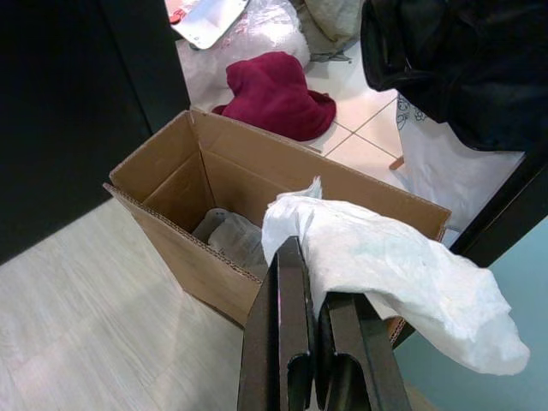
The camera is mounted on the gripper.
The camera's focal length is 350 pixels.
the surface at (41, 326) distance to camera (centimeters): 74.2
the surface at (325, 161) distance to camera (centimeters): 45.9
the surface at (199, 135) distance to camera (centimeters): 57.8
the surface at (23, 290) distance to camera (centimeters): 79.0
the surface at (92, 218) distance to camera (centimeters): 90.6
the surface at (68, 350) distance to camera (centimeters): 71.1
